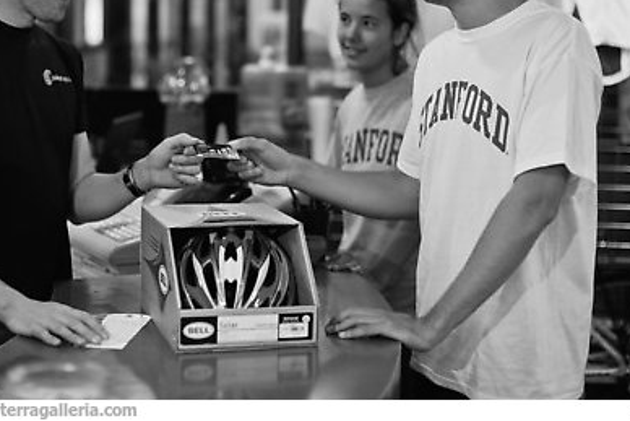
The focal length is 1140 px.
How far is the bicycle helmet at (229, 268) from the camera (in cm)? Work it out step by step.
Edges: (176, 270), (292, 270)
Actual span ≈ 20.2 cm
Span in the image = 292 − 176 = 116 px
Depth = focal length × actual span ÷ span in the image = 1140 × 20.2 ÷ 116 = 198.5 cm
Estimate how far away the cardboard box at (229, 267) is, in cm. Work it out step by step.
Edges: (140, 278), (315, 278)
Actual span ≈ 30.3 cm
Span in the image = 315 − 140 = 175 px
Depth = focal length × actual span ÷ span in the image = 1140 × 30.3 ÷ 175 = 197.4 cm
